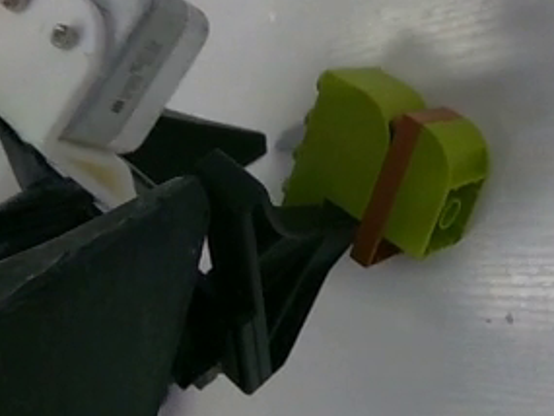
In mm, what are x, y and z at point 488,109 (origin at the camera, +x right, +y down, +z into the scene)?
(81, -37, 285)

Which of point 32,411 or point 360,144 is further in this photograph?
point 360,144

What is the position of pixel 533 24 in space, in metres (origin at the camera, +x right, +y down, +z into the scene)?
(0.094, -0.067, 0.266)

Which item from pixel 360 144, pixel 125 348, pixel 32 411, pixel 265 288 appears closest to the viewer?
pixel 32 411

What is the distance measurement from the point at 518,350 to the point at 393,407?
2.74 inches

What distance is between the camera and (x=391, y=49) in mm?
310

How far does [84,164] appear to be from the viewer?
191 millimetres

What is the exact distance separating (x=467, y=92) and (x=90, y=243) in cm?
20.6

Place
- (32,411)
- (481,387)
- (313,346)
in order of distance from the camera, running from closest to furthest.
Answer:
(32,411)
(481,387)
(313,346)

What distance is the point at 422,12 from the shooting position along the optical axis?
29.6cm

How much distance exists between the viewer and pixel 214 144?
32.3cm

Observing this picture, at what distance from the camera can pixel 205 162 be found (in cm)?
23.0

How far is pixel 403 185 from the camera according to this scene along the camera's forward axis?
0.918 feet

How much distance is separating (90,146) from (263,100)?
18.0cm

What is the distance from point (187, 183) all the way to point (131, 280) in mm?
31

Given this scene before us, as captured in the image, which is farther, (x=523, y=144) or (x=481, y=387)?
(x=481, y=387)

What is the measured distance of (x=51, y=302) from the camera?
0.10 metres

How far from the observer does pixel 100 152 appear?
192 mm

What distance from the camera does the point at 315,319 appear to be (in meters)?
0.36

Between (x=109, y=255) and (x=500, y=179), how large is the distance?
8.00 inches

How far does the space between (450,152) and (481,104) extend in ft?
0.11

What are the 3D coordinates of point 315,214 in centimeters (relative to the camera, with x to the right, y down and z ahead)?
(1.5, 0.2, 29.2)

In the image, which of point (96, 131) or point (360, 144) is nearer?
point (96, 131)
